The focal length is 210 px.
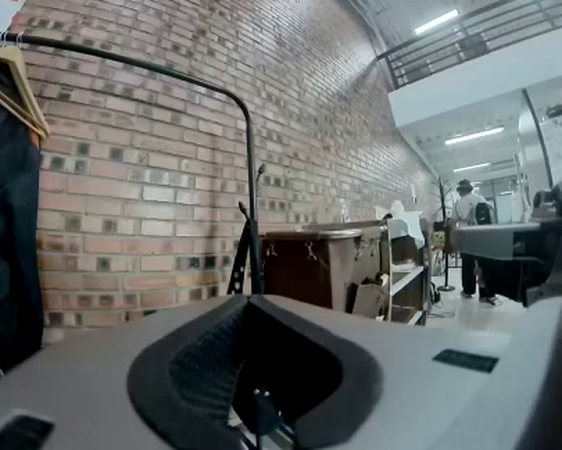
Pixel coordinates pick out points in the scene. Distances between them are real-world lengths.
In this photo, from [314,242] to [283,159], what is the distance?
0.59m

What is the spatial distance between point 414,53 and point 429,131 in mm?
1584

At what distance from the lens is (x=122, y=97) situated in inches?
21.49

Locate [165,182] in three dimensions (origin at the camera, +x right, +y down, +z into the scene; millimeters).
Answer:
(-423, -149, 687)

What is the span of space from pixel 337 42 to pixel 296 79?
149.6 centimetres

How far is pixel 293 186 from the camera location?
1.19 meters

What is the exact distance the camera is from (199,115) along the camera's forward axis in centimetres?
77.6

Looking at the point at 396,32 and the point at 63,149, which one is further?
the point at 396,32

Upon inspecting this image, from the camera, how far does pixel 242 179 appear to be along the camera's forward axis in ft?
3.07

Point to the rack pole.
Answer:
(249, 243)

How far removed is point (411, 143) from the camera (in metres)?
3.93

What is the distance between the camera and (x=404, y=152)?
3.38 metres

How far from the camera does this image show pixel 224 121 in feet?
2.85

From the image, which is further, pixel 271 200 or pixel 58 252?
pixel 271 200

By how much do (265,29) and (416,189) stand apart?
3.97m

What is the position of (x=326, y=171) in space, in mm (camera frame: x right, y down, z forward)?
(330, -370, 1454)

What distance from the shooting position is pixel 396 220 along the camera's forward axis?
95.4 cm

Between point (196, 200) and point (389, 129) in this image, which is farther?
point (389, 129)
